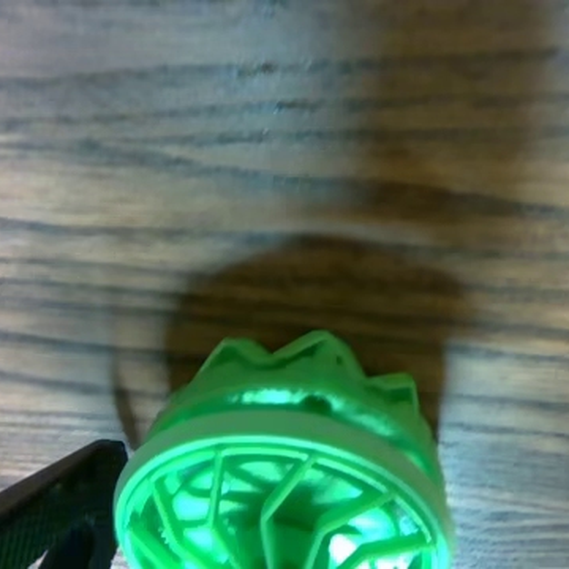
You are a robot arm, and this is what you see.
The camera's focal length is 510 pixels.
[request] how far to the wheel seen at 283,473 from the fingertips
Give it in cm.
[reply] approx. 2.9 cm
